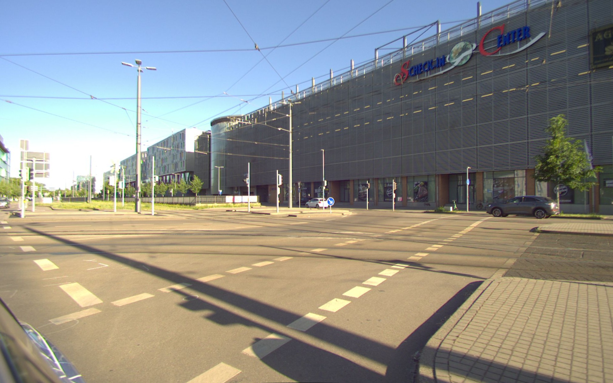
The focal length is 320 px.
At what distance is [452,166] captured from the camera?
42.1m

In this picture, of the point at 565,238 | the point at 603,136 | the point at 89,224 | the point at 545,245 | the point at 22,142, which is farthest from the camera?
the point at 603,136

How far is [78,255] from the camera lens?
811 cm

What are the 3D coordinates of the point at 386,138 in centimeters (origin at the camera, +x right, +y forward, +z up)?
(1332, 4996, 798)

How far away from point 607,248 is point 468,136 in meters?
34.5

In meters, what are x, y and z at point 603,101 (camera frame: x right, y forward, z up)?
(28.82, 30.47, 8.24)

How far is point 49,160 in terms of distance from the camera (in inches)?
1096

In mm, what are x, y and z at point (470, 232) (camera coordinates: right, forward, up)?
(6855, 12933, -1662)

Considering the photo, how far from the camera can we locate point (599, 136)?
3059cm

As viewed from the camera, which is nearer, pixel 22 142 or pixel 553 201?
pixel 553 201

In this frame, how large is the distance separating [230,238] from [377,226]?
7972 millimetres

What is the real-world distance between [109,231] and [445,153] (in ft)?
132

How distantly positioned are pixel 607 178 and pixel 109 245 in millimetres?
41031

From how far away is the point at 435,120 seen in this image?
43.9 metres

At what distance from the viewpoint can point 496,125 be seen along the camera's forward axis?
3760 cm

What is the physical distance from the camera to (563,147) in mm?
26285

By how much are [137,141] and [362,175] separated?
118ft

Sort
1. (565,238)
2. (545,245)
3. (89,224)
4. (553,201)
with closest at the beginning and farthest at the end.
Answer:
(545,245)
(565,238)
(89,224)
(553,201)

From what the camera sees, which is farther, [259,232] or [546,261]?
[259,232]

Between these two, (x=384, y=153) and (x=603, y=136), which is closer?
(x=603, y=136)

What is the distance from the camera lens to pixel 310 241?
33.9 feet

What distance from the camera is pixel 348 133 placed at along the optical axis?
184 feet

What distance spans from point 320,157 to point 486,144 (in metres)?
30.6
